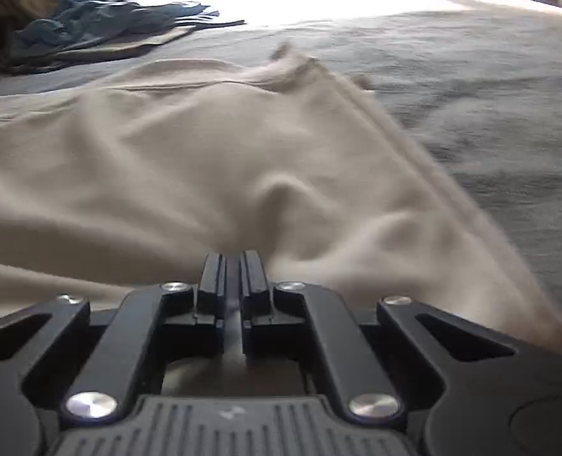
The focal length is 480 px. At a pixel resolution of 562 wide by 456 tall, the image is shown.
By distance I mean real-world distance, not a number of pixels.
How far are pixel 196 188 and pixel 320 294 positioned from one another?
3.78 inches

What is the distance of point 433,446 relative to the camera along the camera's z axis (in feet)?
0.175

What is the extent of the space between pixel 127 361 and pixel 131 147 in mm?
144

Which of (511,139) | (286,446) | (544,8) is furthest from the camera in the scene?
(544,8)

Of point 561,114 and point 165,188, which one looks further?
point 561,114

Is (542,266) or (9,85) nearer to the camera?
(542,266)

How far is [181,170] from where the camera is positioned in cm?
18.7

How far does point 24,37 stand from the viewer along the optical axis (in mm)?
568

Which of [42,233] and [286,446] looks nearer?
[286,446]

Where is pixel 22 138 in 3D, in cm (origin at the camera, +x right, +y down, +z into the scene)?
(-12.3, -4.0, 20.3)

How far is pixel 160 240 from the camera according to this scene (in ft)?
0.501

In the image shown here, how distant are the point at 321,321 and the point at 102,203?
11.1cm

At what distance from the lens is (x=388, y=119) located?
23.7 cm

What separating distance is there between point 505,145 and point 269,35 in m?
0.387

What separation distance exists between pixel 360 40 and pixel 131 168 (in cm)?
41.5

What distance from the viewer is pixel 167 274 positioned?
0.145m

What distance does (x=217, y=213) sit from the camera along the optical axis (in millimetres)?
168

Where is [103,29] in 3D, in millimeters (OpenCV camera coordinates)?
(-243, -270, 591)

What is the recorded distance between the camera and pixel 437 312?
0.282ft

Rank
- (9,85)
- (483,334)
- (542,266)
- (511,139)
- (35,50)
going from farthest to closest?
1. (35,50)
2. (9,85)
3. (511,139)
4. (542,266)
5. (483,334)

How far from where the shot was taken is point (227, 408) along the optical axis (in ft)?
0.200

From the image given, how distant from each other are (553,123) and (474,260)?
0.204 meters

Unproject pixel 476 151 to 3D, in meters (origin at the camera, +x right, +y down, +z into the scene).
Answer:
(0.110, -0.040, 0.252)
